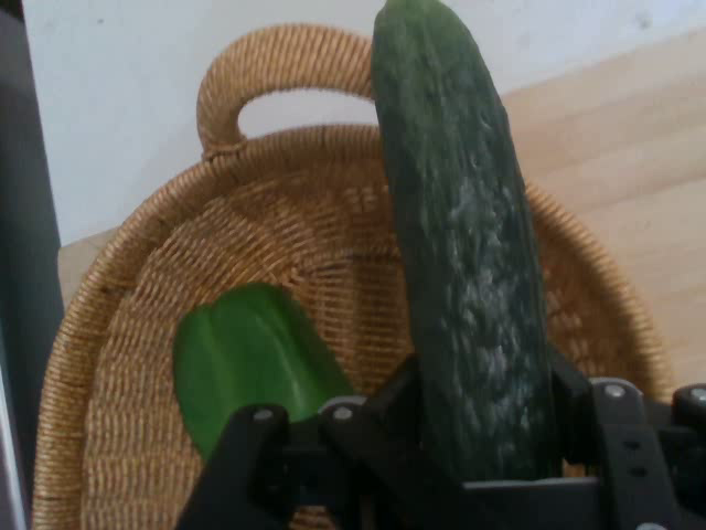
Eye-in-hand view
The range from the camera to the cucumber at pixel (469,254) is 15cm.
Along the camera's viewing axis, the surface at (458,208) is 15cm out.
The green pepper at pixel (255,358) is at a depth of 29cm.
The difference in camera distance, the surface at (85,144) minus the surface at (140,343), is 6cm.
From where the picture was taken, the surface at (623,51) is about 31cm away.
